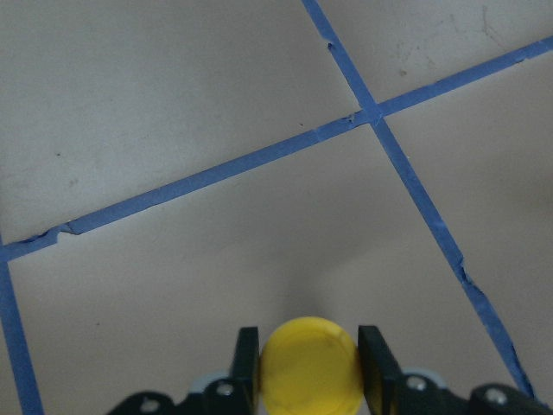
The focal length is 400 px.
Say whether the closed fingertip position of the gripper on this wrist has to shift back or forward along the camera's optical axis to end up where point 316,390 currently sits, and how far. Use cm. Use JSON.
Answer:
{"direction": "back", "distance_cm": 1.9}

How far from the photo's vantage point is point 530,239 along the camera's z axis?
0.236 metres

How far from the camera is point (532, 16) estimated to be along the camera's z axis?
28.6cm

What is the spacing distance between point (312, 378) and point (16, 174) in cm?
21.8

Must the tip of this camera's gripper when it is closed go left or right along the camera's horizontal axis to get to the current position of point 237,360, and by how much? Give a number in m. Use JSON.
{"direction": "left", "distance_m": 0.025}

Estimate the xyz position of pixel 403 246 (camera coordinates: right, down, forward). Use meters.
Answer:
(0.072, 0.025, 0.234)

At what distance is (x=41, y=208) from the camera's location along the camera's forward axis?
239 millimetres

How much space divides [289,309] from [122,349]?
9.3 centimetres

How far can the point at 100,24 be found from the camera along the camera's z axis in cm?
28.0

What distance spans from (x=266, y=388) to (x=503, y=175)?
19.7 cm

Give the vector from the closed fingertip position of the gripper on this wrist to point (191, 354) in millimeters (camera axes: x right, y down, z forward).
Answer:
(-59, 20, 56)

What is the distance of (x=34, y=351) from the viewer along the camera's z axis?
0.704 feet

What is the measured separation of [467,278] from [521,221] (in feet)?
0.165

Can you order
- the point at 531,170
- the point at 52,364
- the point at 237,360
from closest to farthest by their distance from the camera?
the point at 237,360
the point at 52,364
the point at 531,170

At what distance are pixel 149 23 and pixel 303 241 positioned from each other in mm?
188

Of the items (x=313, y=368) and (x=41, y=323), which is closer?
(x=313, y=368)

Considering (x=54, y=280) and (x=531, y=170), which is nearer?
(x=54, y=280)

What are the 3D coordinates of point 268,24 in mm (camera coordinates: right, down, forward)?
(-9, -127, 281)

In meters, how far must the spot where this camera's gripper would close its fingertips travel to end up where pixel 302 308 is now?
0.063

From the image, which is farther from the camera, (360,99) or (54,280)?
(360,99)

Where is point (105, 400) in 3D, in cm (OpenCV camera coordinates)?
(-9.2, 10.2, 20.8)

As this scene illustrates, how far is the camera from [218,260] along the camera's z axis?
0.756 feet

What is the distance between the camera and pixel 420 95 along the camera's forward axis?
26.5 cm

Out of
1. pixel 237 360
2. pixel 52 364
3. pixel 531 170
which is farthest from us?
pixel 531 170

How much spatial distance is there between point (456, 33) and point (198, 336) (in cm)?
26.4

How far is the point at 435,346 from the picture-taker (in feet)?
0.713

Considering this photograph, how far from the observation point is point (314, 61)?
272 mm
